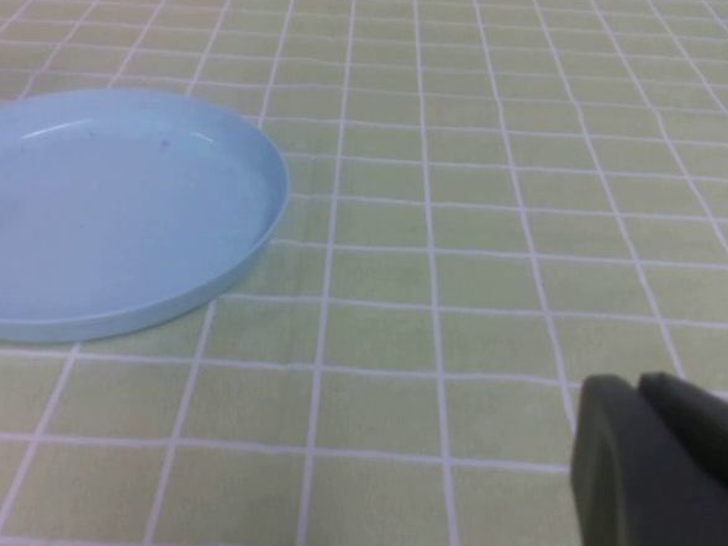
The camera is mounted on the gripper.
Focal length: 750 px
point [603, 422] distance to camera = 0.100 metres
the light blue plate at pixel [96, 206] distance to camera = 0.382 metres
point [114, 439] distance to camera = 0.276 metres
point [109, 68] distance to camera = 0.511 metres
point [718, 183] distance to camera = 0.431 metres
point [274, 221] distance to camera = 0.353 metres
